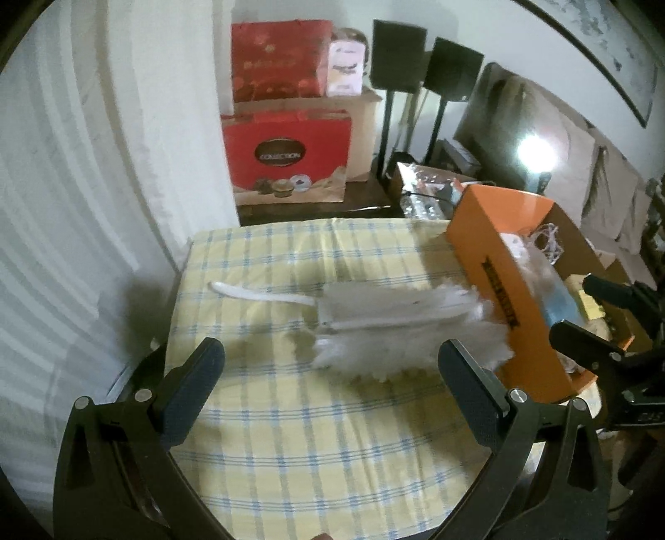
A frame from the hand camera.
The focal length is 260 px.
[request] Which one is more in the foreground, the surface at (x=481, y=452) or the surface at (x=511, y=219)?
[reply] The surface at (x=481, y=452)
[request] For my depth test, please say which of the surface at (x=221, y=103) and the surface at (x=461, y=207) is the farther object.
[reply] The surface at (x=221, y=103)
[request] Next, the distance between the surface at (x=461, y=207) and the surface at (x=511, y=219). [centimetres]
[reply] 12.9 cm
